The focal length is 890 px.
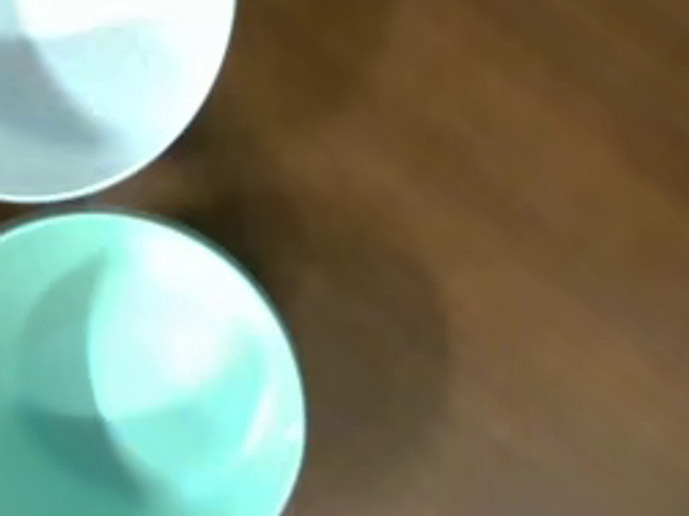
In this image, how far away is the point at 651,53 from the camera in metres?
0.287

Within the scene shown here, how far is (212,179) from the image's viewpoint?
30.0 centimetres

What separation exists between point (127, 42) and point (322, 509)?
172mm

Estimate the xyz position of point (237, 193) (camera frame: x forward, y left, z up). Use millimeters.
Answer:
(300, 36, 22)

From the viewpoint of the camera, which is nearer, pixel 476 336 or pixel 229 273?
pixel 229 273

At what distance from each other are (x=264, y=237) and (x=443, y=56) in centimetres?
8.4

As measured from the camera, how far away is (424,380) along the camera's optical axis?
30.6cm

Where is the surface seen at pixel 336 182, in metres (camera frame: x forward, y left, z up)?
(0.298, 0.002, 0.025)

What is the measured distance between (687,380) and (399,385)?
98 millimetres

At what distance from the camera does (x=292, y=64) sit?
0.963ft

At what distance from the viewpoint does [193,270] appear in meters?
0.303

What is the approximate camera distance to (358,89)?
29.3cm

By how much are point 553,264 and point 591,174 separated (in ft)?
0.107

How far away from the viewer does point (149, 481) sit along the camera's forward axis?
1.035 feet

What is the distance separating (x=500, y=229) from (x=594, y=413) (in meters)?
0.072

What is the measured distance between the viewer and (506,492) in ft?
1.015

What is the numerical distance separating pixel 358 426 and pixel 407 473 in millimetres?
24

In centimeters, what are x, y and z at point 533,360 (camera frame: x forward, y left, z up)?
(30.3, -6.5, -3.5)

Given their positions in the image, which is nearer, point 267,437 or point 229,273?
point 229,273

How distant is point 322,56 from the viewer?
0.293m
